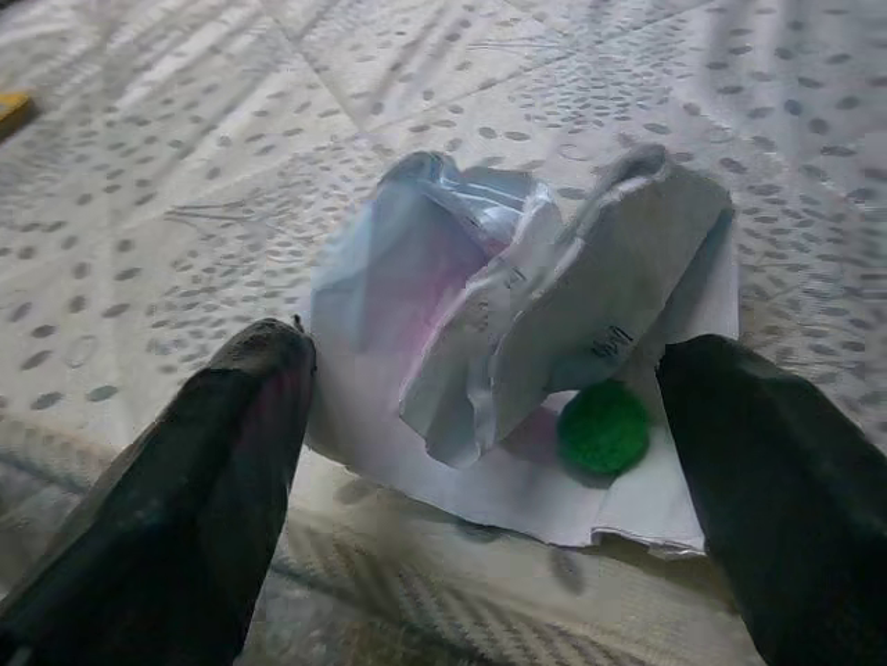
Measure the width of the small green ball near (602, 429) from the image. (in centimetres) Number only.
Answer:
1.7
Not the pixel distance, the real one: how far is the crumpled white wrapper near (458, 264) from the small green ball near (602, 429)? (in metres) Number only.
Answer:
0.040
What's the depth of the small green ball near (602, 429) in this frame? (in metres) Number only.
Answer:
0.099
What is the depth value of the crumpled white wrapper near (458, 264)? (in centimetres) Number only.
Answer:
10.6
